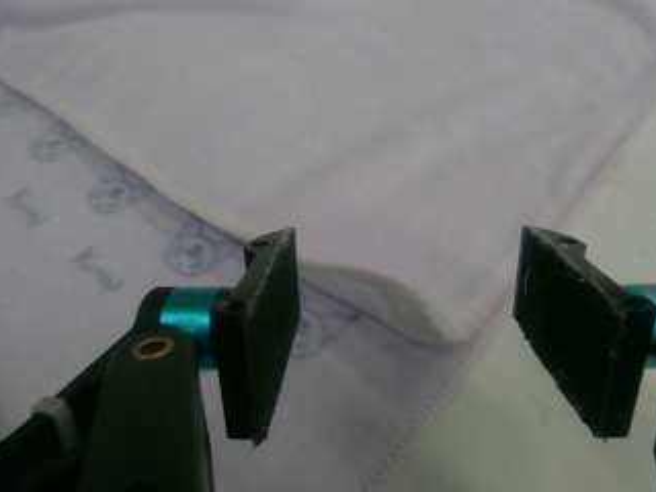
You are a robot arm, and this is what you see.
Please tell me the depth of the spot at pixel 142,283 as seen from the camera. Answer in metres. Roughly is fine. 0.17 m.
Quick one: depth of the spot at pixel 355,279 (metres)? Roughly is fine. 0.16 m, roughly.
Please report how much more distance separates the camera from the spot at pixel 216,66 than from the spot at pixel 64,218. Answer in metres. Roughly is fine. I'd say 0.05 m.
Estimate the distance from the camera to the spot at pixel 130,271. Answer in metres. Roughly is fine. Looks like 0.17 m.
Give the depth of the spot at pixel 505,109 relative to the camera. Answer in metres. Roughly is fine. Estimated at 0.20 m.
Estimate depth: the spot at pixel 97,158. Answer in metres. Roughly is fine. It's about 0.21 m away.
